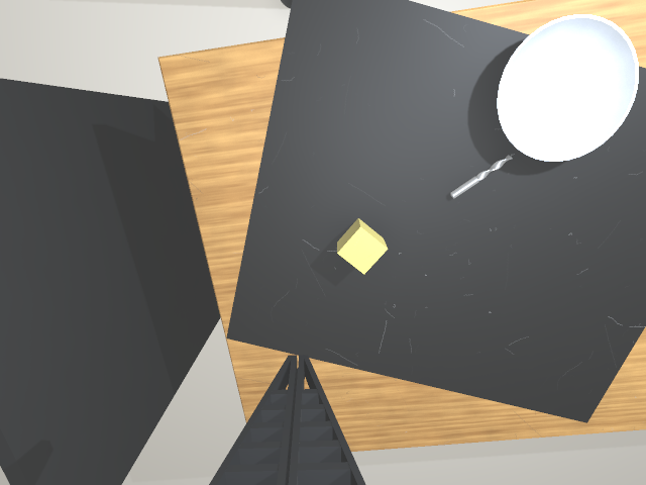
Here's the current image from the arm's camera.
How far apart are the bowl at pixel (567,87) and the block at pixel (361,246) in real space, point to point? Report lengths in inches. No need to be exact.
Roughly 10 inches in a straight line.
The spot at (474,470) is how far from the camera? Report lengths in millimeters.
Depth: 1445 millimeters.
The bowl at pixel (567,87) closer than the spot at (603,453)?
Yes.
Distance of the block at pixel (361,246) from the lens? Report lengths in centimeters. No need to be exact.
38 centimeters.
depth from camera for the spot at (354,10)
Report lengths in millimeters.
346 millimeters or so.
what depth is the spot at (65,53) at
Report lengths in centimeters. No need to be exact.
The depth is 102 centimeters.
